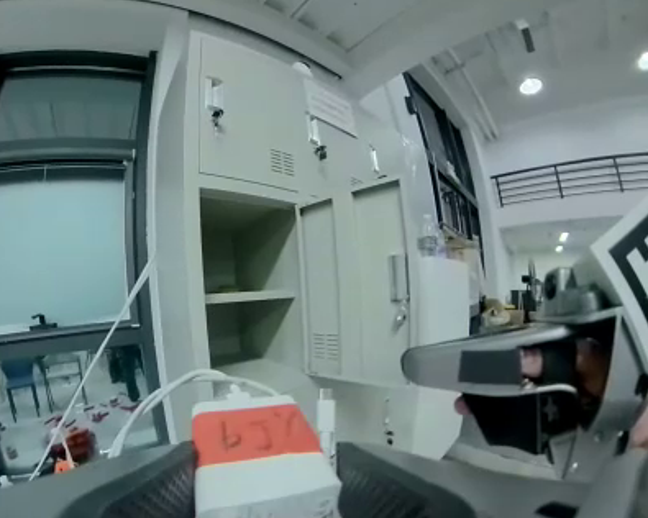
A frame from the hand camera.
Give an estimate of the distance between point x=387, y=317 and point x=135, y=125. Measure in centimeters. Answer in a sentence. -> distance from point x=387, y=317 to point x=135, y=125 is roughly 149.2 centimeters
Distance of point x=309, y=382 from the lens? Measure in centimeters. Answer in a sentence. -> The camera is separated from point x=309, y=382 by 56.5 centimeters.
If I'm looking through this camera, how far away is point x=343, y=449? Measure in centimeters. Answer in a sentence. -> From the viewpoint of this photo, point x=343, y=449 is 7.8 centimeters away.
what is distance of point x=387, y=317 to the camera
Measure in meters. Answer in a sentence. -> From where the picture was taken, point x=387, y=317 is about 0.499 meters away.
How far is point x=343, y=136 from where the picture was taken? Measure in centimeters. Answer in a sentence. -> The estimated depth of point x=343, y=136 from the camera is 82.7 centimeters.
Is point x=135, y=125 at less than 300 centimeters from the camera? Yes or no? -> Yes
